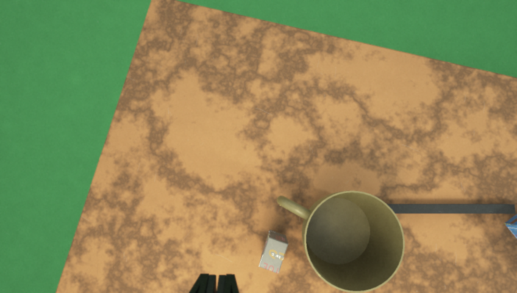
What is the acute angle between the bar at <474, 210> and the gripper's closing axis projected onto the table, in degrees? about 1 deg
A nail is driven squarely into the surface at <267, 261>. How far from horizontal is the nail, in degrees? about 90 deg
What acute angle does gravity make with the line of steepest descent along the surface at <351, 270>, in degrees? about 7 deg
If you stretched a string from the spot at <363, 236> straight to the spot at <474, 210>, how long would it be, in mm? about 125 millimetres
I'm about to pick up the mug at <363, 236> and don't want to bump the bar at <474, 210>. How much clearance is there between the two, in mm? about 13 millimetres
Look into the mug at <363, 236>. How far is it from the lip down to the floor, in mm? about 82 millimetres
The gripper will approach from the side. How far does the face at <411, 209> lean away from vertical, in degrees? about 90 deg
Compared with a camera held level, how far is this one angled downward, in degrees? about 82 deg
